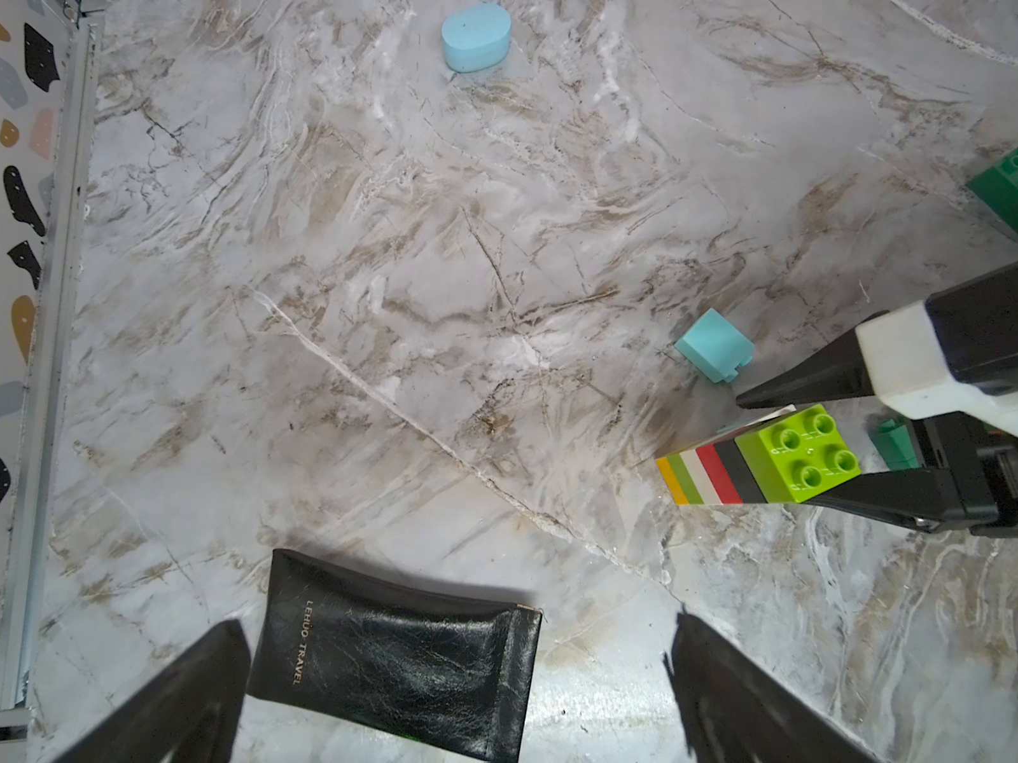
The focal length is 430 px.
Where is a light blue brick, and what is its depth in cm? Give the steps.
Pixel: (716, 347)
Endpoints: (698, 369), (735, 327)
Apparent size = √((735 - 698)² + (369 - 327)²) = 56 px
Actual size ≈ 3.9 cm
Distance = focal length · actual size / apparent size = 430 · 3.9 / 56 = 29.9 cm
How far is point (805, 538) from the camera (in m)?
0.29
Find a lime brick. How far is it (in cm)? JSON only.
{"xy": [801, 463], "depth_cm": 18.5}
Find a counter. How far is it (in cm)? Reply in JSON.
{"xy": [383, 330], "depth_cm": 33.6}
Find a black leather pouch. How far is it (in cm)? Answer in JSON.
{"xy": [397, 667], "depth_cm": 26.7}
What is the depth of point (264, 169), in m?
0.37
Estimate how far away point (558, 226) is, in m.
0.35
